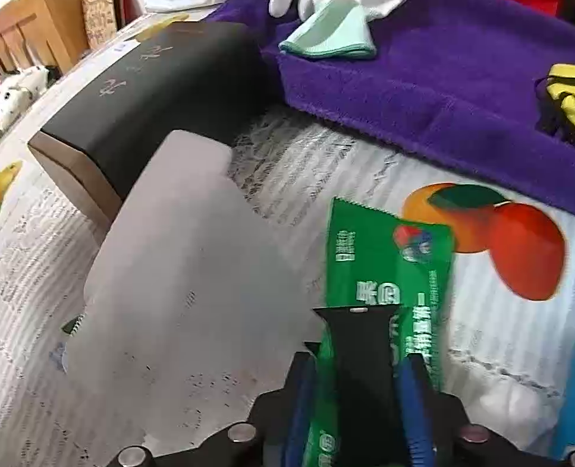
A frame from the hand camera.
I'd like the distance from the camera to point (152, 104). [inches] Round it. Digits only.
6
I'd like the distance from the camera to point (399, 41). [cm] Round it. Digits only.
25
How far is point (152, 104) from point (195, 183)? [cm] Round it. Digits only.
6
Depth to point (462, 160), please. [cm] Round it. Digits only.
16
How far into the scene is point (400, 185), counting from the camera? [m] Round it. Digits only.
0.17
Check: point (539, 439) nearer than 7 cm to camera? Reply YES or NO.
NO
